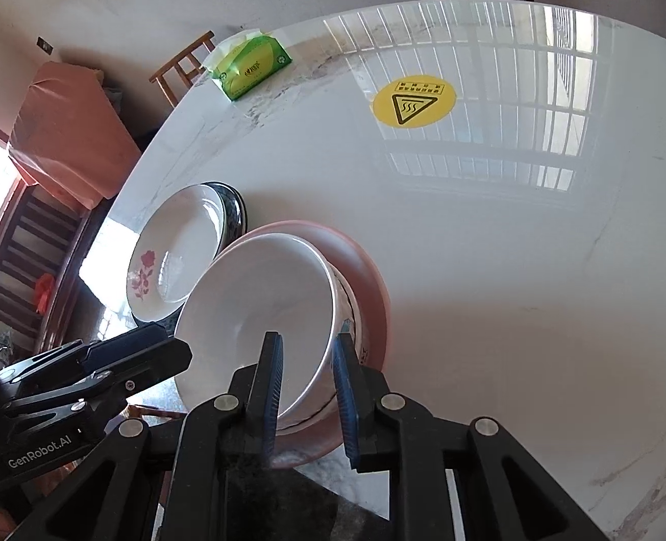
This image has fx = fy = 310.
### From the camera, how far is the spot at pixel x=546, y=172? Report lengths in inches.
8.4

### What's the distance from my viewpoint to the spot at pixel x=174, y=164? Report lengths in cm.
47.6

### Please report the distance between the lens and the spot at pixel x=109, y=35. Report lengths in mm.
1098

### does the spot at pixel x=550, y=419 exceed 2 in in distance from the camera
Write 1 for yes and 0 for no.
1

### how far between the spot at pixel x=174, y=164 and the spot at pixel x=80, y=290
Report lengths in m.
2.023

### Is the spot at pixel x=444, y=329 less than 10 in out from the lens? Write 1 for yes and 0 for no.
1

